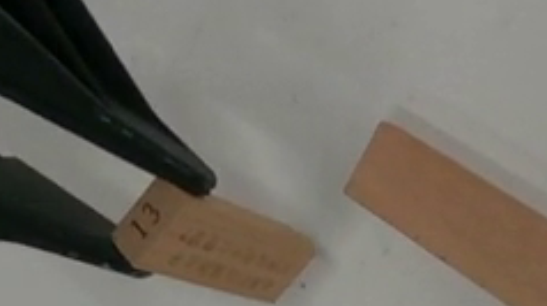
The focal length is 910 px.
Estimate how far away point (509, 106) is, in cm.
31.3
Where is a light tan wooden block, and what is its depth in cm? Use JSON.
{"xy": [534, 263], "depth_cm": 29.1}
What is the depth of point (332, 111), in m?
0.347
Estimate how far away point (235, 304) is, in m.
0.362
